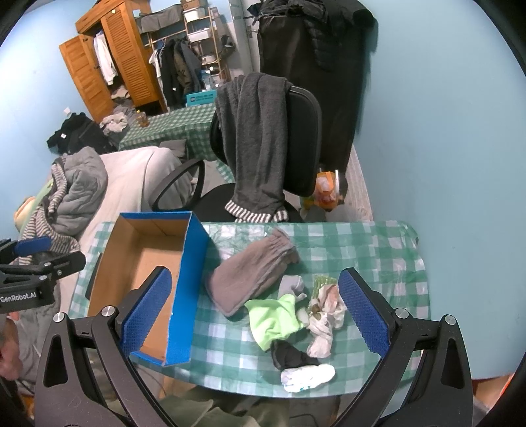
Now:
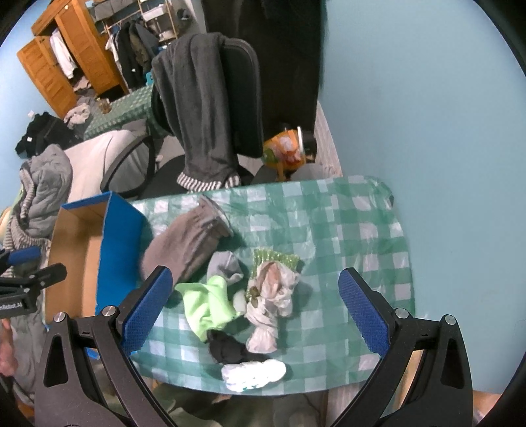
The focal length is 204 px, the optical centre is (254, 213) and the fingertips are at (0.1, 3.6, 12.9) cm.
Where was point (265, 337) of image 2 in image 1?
[323, 343]
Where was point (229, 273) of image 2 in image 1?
[297, 292]
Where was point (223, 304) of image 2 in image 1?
[293, 318]
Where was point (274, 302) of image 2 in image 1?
[334, 316]
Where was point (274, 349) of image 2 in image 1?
[329, 354]
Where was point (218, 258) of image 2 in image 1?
[288, 280]
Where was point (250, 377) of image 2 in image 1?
[308, 378]
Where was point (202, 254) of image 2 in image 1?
[273, 276]
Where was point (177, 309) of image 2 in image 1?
[241, 323]
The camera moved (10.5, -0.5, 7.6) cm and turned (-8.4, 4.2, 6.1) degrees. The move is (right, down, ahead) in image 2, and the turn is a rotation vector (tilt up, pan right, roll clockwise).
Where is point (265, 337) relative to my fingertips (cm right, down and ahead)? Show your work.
Match in image 1: (323, 343)
Lens distortion: too large to triangulate
Estimated depth ≈ 24.9 cm
Right of the camera ≈ 1.5 cm
Down from the camera ≈ 17.6 cm
Offset = (right, down, depth) - fingertips = (1.5, 17.6, 24.9) - (0.1, 3.6, 12.9) = (1.4, 14.0, 12.0) cm
Between the fingers? no
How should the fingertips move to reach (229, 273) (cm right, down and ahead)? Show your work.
Match in image 1: (297, 292)
Lens distortion: too large to triangulate
Estimated depth ≈ 30.3 cm
Right of the camera ≈ -3.9 cm
Down from the camera ≈ 9.3 cm
Offset = (right, down, depth) - fingertips = (-3.9, 9.3, 30.3) - (0.1, 3.6, 12.9) = (-4.0, 5.7, 17.4) cm
Between the fingers? no
